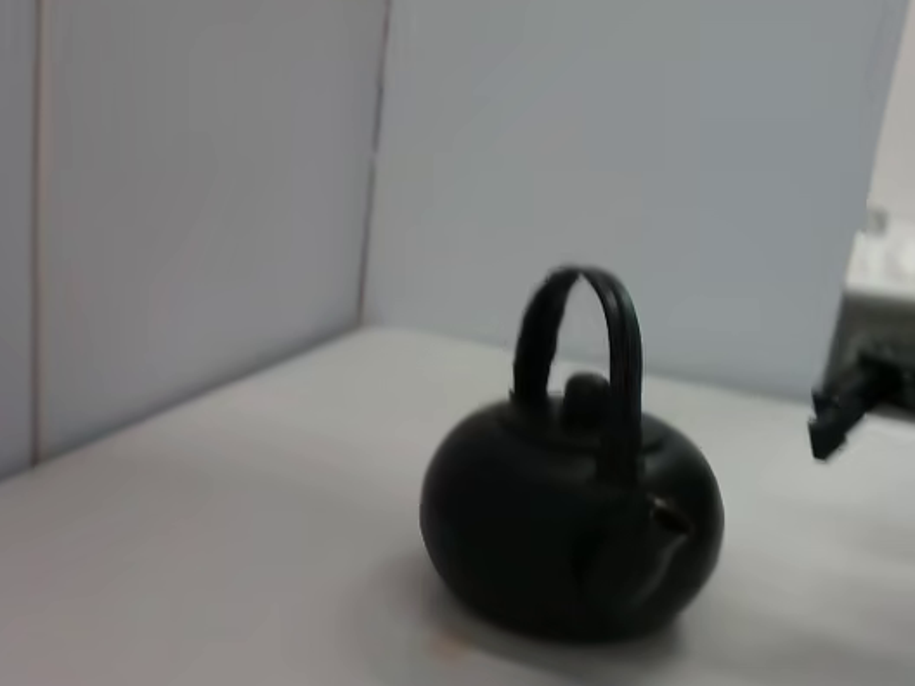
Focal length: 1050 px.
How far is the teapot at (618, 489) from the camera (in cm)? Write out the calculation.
Physical span ~ 11.6 cm
Opposite edges: (485, 407), (718, 552)
Span in the image = sqrt((718 - 485)**2 + (552 - 407)**2) = 274 px
Depth = focal length * physical span / span in the image = 1050 * 11.6 / 274 = 44.5 cm
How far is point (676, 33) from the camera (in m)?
0.823
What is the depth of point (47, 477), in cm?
56.5
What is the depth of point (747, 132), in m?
0.825
